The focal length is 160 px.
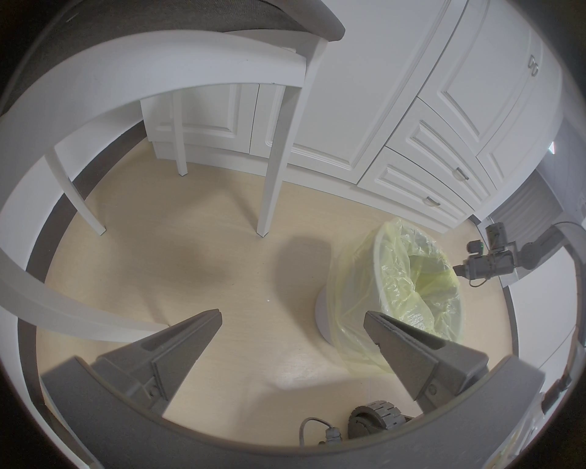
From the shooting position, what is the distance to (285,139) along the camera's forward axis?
211 millimetres

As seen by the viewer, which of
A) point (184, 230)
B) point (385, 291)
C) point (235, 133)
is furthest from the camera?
point (235, 133)

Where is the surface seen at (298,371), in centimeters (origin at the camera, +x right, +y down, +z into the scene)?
(1.4, 29.1, 27.2)

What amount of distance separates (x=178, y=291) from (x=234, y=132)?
459mm

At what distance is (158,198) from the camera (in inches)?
15.36

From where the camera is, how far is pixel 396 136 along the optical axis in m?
0.382

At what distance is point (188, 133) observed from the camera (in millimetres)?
399

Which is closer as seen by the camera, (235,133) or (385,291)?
(385,291)

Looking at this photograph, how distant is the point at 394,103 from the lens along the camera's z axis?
0.303 meters

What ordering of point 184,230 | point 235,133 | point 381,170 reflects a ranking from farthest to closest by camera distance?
point 381,170
point 235,133
point 184,230

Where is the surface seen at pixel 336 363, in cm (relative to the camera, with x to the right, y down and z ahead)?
(10.1, 29.8, 29.7)

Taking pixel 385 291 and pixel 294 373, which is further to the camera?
pixel 294 373

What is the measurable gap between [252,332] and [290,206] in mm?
382

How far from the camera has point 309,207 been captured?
1.786 ft

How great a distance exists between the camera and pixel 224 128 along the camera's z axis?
400mm

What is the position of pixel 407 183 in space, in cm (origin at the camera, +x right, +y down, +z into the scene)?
(45.4, -20.2, 52.5)

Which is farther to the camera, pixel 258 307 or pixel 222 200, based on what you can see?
pixel 222 200

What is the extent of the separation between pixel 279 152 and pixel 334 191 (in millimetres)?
425

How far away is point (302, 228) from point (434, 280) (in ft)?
1.199

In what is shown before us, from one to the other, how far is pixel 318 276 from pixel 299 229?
150 mm

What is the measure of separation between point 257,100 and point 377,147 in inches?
15.12

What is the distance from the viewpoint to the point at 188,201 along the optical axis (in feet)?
1.373

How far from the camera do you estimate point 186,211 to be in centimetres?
40.0
